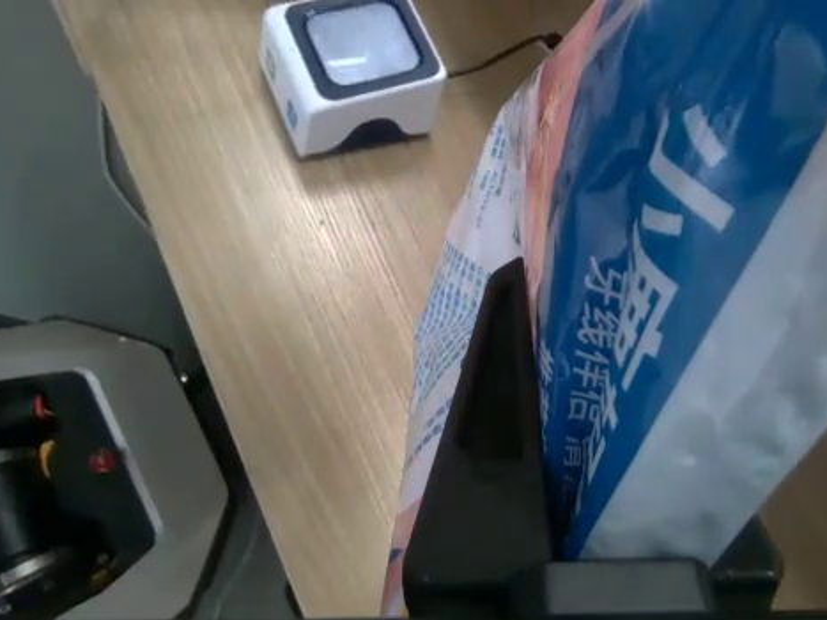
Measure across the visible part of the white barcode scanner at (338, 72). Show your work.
Actual size: about 12.1 cm
Opposite edges: (268, 84), (437, 56)
Size in the image = sqrt((437 - 268)^2 + (84 - 56)^2) = 171 px
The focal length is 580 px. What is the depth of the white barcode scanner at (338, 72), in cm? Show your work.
Depth = focal length * actual size / size in the image = 580 * 12.1 / 171 = 41.0 cm
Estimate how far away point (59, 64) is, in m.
1.076
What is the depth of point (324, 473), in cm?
34.5
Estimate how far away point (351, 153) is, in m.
0.440
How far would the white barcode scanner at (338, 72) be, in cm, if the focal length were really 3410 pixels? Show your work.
Depth = focal length * actual size / size in the image = 3410 * 12.1 / 171 = 241.3 cm
